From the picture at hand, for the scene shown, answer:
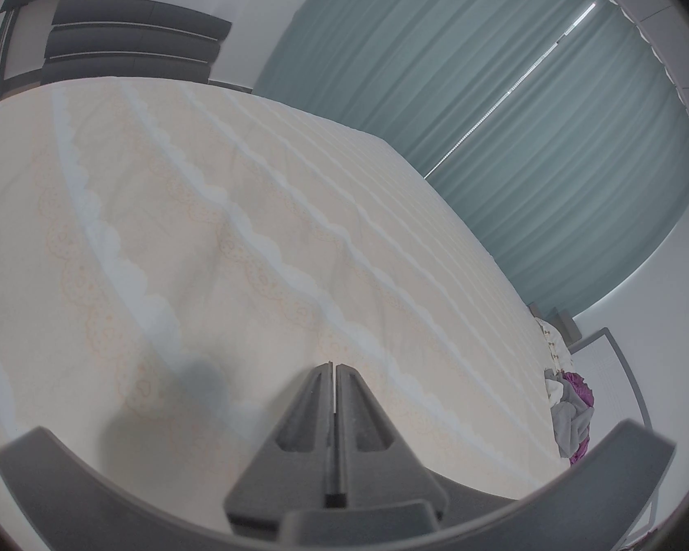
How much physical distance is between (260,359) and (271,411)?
2.4 centimetres

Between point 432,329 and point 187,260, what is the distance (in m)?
0.209

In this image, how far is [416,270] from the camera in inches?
10.11

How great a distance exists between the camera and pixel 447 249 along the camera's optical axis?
16.78 inches

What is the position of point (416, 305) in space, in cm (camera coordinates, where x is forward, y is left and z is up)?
(20.7, -7.1, -3.1)

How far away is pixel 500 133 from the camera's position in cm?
93.9

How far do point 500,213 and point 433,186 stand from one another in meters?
0.478

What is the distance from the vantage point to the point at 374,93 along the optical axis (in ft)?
3.582

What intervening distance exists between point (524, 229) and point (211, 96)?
167.2 cm

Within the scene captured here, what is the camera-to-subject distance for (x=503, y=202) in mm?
1126

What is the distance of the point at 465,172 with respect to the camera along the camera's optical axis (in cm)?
113.5

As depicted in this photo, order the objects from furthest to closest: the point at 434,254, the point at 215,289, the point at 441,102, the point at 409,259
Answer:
the point at 441,102
the point at 434,254
the point at 409,259
the point at 215,289

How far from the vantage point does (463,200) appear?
3.998 feet

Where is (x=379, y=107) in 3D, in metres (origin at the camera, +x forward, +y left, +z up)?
(1.130, -0.236, 1.080)

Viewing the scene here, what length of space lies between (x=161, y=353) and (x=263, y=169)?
0.175 metres

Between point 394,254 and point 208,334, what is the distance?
20.4cm

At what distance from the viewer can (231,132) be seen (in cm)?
18.3

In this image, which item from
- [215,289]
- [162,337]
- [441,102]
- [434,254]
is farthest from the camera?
[441,102]

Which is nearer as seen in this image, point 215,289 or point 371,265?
point 215,289

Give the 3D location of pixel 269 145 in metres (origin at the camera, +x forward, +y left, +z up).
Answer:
(0.214, 0.087, 0.151)

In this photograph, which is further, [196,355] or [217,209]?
[217,209]

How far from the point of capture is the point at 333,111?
124.4cm

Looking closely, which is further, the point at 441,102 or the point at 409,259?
the point at 441,102
